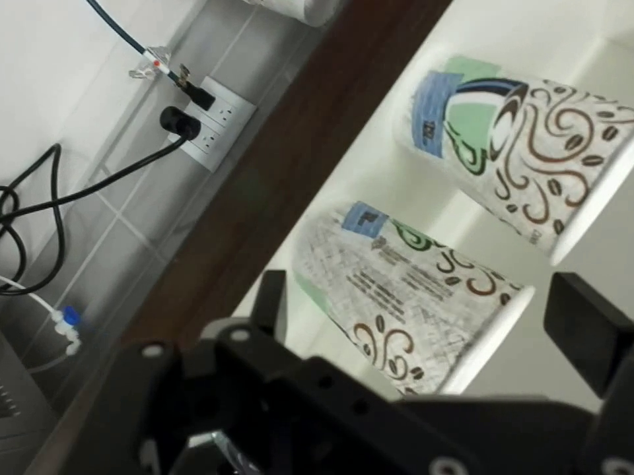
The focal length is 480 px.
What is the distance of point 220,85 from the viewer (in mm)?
754

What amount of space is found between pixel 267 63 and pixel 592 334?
683mm

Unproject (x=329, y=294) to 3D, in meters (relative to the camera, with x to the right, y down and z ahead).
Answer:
(0.007, 0.030, 0.257)

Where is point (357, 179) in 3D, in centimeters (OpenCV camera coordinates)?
(2.4, -3.4, 28.4)

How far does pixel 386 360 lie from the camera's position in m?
0.236

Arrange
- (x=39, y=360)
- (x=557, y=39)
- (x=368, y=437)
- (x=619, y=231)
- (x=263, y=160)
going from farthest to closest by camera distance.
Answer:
(x=39, y=360) > (x=619, y=231) > (x=557, y=39) > (x=263, y=160) > (x=368, y=437)

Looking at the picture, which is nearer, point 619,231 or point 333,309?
point 333,309

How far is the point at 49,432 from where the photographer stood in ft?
1.932

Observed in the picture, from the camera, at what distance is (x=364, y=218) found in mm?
262

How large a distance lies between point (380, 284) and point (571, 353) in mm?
105

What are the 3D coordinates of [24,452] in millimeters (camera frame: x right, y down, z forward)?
(-325, 240, 543)

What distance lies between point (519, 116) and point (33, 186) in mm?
853

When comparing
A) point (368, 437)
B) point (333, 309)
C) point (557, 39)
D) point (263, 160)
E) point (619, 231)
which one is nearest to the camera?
point (368, 437)

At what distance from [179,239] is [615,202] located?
1.847ft

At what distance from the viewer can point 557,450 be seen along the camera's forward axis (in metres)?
0.082

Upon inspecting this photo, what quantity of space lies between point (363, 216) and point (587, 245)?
1.091 feet

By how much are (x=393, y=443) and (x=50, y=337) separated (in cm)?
82.9

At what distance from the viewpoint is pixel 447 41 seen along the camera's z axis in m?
0.266

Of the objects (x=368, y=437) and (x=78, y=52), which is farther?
(x=78, y=52)

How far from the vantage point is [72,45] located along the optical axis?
789mm

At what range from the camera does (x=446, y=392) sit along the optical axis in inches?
8.39

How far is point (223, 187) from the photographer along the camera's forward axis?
288 millimetres

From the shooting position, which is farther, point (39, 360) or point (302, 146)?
point (39, 360)
